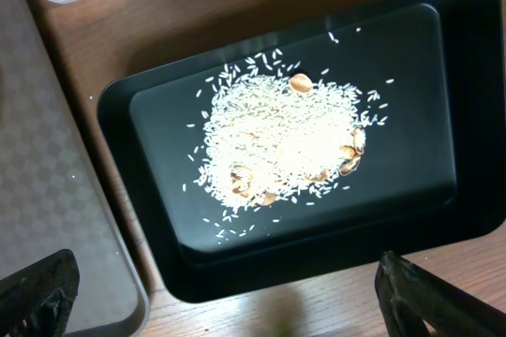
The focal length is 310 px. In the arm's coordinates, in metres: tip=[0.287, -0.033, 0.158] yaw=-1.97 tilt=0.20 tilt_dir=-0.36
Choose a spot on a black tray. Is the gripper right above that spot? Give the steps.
Black tray: pixel (426, 200)
Going straight down, the gripper lands at: (225, 164)
Offset right in the picture: about 0.175 m
Offset up in the picture: about -0.031 m
Picture right, in the arm's axes = (cos(yaw), sin(yaw)) = (cos(-1.97), sin(-1.97)) = (-0.389, -0.921)
Picture up, in the arm's axes = (-sin(yaw), cos(yaw)) = (0.921, -0.389)
Move = offset right * picture right + offset up * picture up = 0.175 * (-0.389, -0.921) + (-0.031) * (0.921, -0.389) = (-0.097, -0.149) m
New position = tip + move = (0.287, -0.033) + (-0.097, -0.149) = (0.190, -0.182) m
Distance to move = sqrt((-0.097)^2 + (-0.149)^2) = 0.178 m
Lined up (within 0.02 m)? 0.178 >= 0.02, so no
